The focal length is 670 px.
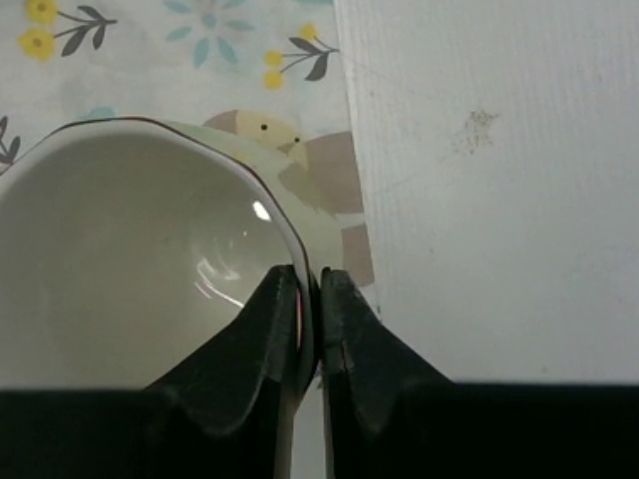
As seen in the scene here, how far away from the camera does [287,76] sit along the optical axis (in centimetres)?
27.1

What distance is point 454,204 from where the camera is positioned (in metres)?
0.280

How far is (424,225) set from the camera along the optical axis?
0.280 metres

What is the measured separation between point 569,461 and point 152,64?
0.260 metres

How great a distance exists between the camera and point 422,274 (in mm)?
281

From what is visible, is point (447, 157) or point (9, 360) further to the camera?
point (447, 157)

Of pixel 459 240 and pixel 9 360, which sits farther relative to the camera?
pixel 459 240

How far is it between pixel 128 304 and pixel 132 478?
0.155 m

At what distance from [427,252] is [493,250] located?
28 mm

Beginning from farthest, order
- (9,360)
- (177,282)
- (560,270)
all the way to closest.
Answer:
(560,270) > (177,282) > (9,360)

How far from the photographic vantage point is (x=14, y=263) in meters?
0.157

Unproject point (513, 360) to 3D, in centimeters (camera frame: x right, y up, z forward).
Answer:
(8.2, -5.1, 28.6)

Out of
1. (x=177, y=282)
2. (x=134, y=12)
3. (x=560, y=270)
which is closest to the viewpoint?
(x=177, y=282)

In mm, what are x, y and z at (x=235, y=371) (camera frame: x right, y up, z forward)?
(-11, -17, 87)

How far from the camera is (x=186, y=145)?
0.155 meters

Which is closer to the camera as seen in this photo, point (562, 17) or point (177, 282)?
point (177, 282)

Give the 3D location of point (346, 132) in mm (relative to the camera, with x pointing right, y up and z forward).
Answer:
(11, 45, 274)

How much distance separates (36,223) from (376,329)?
0.095 meters

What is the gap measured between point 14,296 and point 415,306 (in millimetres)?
168

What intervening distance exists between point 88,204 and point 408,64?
0.157 metres

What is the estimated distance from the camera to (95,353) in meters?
0.179

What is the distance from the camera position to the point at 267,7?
0.268 meters

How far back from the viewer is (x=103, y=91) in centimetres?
26.6
